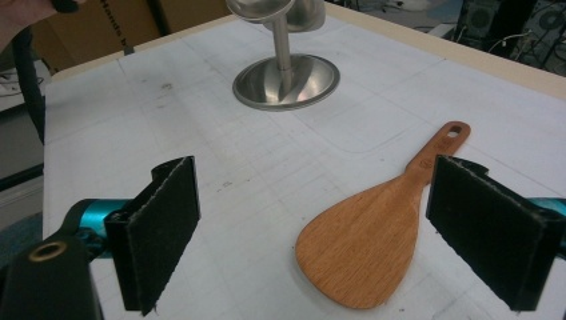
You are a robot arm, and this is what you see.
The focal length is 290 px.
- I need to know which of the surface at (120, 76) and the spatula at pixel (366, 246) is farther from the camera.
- the surface at (120, 76)
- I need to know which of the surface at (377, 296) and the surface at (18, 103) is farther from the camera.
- the surface at (18, 103)
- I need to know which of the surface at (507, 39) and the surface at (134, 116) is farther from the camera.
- the surface at (507, 39)
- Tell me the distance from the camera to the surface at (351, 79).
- approximately 38.5 cm
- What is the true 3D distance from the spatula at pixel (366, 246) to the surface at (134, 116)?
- approximately 33.5 cm
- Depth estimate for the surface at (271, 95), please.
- approximately 36.9 cm
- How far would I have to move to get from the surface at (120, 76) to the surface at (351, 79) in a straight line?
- approximately 37.4 cm
